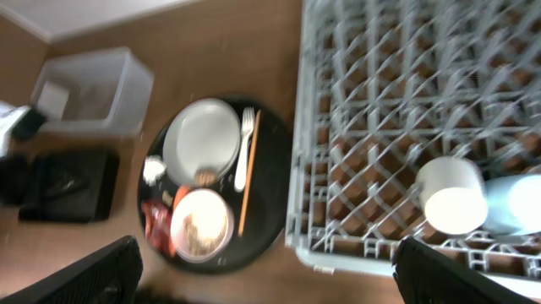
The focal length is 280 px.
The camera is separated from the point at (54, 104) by 774mm.
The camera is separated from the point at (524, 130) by 383mm.
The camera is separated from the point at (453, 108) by 424mm.
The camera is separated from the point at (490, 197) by 325mm.
